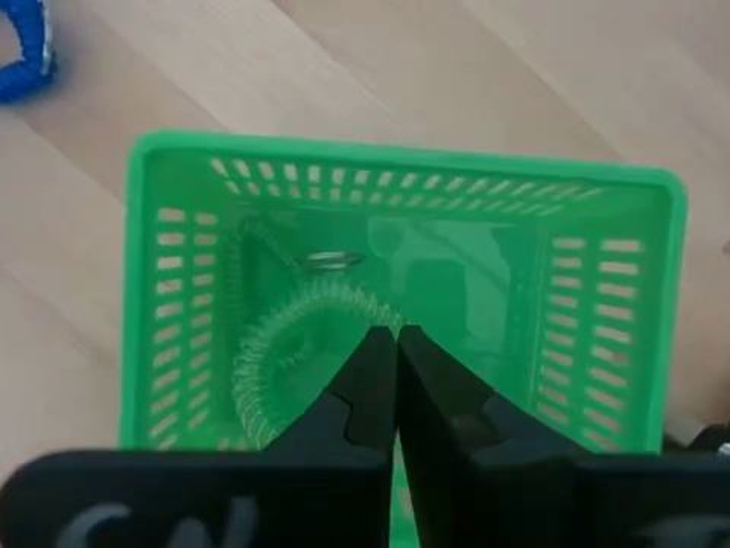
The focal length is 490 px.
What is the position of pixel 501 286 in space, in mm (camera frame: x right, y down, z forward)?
(52, 5, 190)

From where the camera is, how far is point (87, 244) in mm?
181

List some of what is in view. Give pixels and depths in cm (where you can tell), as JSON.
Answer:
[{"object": "light green ring", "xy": [285, 349]}, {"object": "green tray", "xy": [178, 160], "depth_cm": 13.5}]

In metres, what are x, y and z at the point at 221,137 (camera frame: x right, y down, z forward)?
(-0.039, -0.036, 0.131)

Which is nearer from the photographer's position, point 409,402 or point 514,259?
point 409,402

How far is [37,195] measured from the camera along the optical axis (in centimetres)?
17.9

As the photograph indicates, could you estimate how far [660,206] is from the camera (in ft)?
0.461

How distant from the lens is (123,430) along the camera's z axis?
13.3cm

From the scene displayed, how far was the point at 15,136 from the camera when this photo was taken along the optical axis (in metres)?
0.177

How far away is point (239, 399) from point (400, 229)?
0.291ft

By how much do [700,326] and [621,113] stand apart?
91 millimetres

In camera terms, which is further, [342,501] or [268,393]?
[268,393]

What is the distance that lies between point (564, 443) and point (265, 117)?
0.520ft

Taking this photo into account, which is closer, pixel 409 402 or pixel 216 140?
pixel 409 402

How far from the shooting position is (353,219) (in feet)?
0.608

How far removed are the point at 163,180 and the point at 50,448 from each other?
0.121 meters

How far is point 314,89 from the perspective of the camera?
18.5 centimetres

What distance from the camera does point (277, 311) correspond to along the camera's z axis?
0.608 feet
